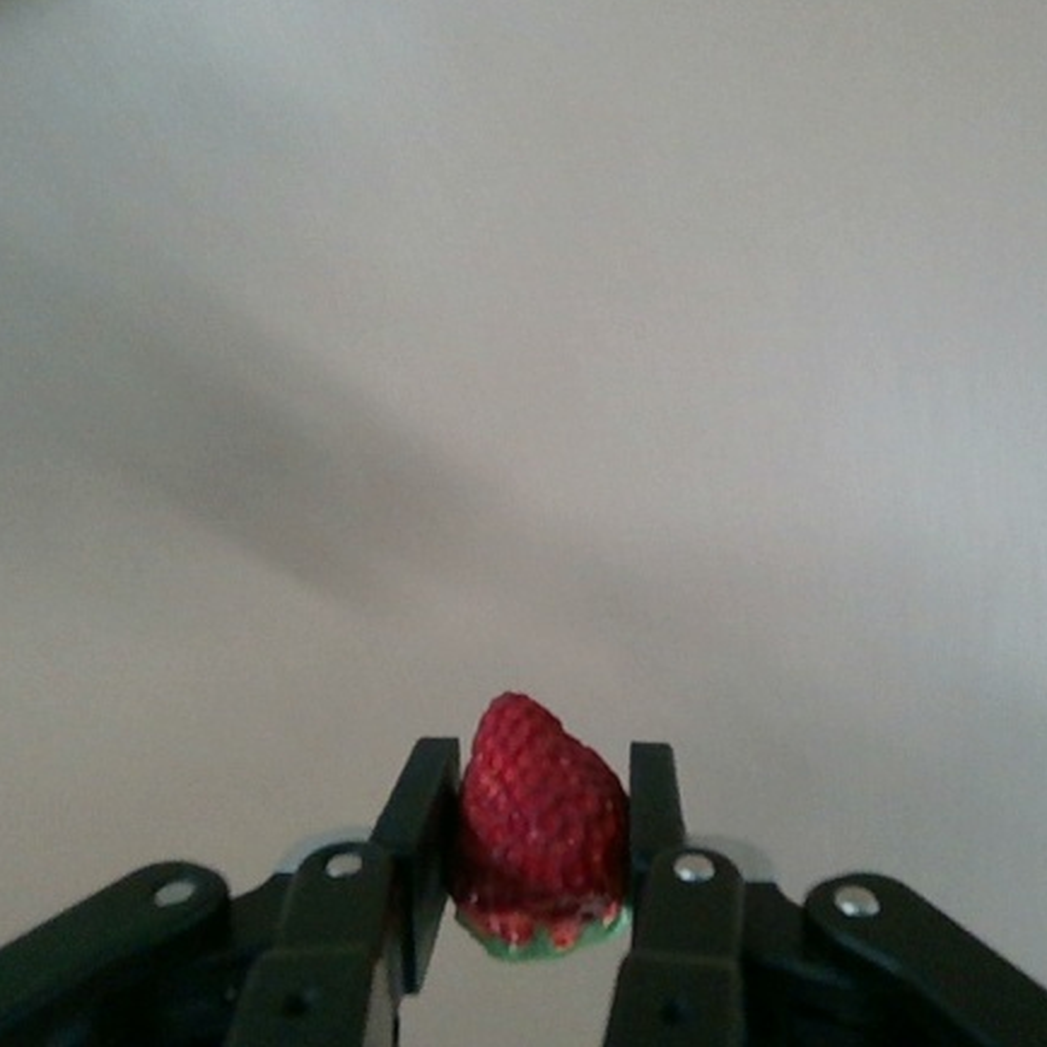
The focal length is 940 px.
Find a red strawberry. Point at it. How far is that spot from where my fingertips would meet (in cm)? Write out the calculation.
Where the fingertips would meet: pixel (542, 831), depth ≈ 16.4 cm
Red strawberry: pixel (536, 876), depth ≈ 13.4 cm
Forward = object depth - fingertip depth = 13.4 - 16.4 = -3.0 cm
Right of the fingertips ≈ 0.1 cm
Down from the fingertips ≈ -0.5 cm
Total distance = √(forward² + right² + down²) = √((-3.0)² + 0.1² + (-0.5)²) = 3.0 cm
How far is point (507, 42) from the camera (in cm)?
24.3
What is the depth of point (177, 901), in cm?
10.8
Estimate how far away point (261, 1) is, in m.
0.238
